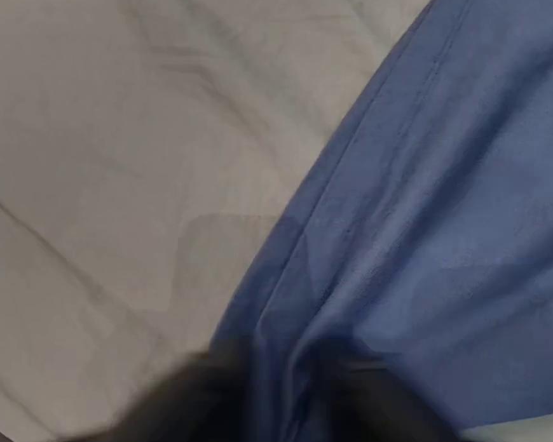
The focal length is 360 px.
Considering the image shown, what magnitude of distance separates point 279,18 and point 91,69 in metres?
0.107

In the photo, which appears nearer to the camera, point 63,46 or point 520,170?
point 520,170

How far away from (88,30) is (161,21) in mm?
51

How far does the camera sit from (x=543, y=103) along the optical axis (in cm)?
14.3

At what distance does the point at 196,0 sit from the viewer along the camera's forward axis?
0.178 m

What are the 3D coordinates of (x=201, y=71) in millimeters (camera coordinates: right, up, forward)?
(-38, 72, 164)

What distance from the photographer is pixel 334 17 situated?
168 mm

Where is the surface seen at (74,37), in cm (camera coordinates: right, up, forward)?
(-12.5, 10.8, 18.0)

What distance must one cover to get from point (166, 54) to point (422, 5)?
0.481 ft

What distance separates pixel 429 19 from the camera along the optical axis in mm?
162

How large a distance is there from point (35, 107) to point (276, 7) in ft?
0.484

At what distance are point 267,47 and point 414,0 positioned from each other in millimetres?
95

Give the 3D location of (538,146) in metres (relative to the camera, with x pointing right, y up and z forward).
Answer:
(0.124, 0.032, 0.139)

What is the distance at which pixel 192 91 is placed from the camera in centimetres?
16.4

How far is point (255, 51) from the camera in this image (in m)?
0.162

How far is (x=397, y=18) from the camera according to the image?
167 mm

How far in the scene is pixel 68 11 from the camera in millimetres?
189

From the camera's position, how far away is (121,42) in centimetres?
17.3

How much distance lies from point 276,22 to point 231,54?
3.1 centimetres
